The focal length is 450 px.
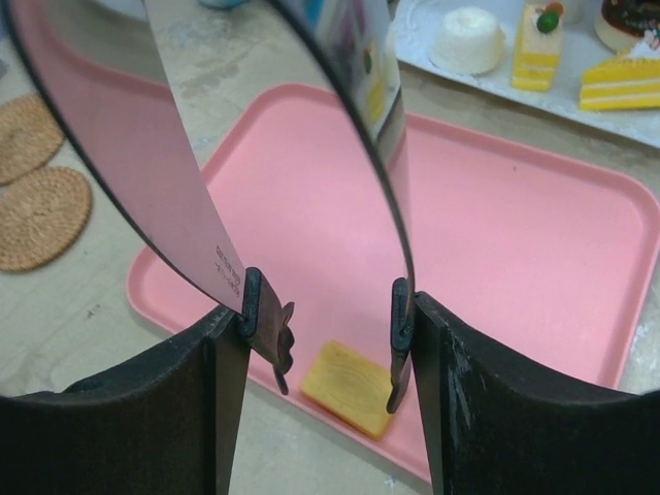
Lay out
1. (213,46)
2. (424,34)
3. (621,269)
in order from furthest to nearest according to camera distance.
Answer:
(213,46) → (424,34) → (621,269)

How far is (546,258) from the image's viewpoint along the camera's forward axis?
27.7 centimetres

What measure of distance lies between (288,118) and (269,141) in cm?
2.7

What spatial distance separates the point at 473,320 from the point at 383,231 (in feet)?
0.275

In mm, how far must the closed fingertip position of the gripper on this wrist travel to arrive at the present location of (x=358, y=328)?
135

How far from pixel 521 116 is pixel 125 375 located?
331mm

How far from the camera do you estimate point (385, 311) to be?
28.0 centimetres

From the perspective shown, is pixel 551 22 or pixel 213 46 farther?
pixel 213 46

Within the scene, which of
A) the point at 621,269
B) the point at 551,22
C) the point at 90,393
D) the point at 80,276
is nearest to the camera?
the point at 90,393

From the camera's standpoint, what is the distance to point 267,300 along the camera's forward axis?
0.137 meters

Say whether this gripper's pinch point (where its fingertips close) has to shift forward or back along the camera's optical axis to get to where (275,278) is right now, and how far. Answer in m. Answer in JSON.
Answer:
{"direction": "forward", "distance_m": 0.156}

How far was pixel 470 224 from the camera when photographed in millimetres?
297

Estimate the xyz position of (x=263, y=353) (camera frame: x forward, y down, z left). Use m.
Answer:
(0.141, 0.033, 0.021)

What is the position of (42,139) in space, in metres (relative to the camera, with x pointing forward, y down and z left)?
(0.411, -0.099, 0.263)

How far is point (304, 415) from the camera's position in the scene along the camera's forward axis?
0.262 m

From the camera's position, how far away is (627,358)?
24.3 centimetres

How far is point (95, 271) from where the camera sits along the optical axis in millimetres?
338

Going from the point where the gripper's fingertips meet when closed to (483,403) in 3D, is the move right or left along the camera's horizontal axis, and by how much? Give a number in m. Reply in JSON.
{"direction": "right", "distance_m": 0.026}

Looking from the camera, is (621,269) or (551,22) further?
(551,22)

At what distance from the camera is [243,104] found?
39.0 centimetres

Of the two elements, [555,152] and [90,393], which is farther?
[555,152]

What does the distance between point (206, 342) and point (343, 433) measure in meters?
0.179

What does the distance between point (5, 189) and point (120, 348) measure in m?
0.202

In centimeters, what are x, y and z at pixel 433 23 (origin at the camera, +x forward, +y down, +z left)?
(38.2, -19.1, -8.8)

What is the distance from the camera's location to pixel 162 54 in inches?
17.50

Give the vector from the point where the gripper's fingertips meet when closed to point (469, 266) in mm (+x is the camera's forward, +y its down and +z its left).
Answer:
(134, -6, -89)

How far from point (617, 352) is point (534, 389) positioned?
0.705 ft
